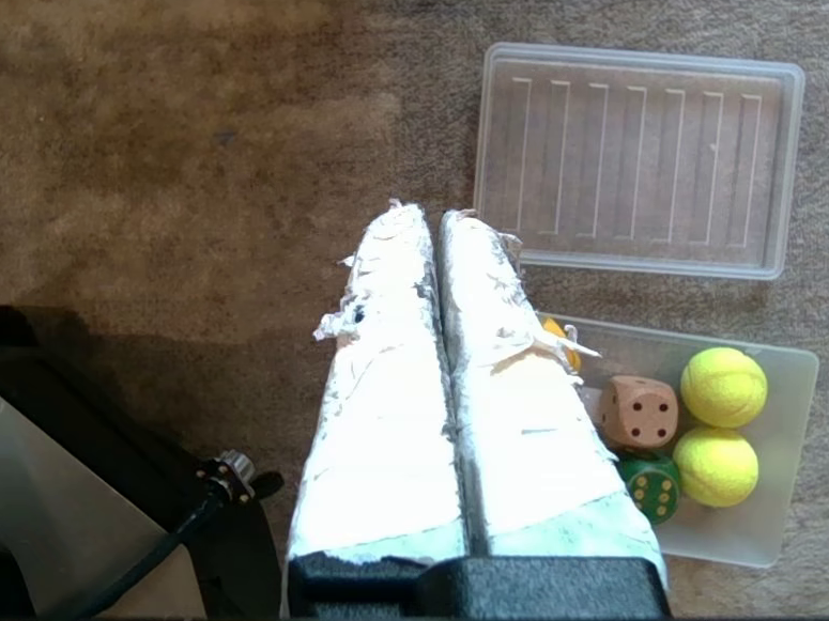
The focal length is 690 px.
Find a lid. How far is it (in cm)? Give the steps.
Position in the image: (639, 143)
Edge pixels: (478, 150), (792, 173)
Apparent span = √((792 - 478)² + (173 - 150)²) = 315 px
True span ≈ 27.6 cm
Distance = focal length × true span / apparent span = 690 × 27.6 / 315 = 60.5 cm
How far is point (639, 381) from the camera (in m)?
0.587
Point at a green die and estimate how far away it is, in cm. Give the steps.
Position in the image: (648, 472)
Edge pixels: (640, 456), (671, 515)
Apparent span = √((671 - 640)² + (515 - 456)²) = 67 px
True span ≈ 5.6 cm
Distance = focal length × true span / apparent span = 690 × 5.6 / 67 = 57.7 cm
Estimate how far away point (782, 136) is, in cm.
59.3
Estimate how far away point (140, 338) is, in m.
0.620
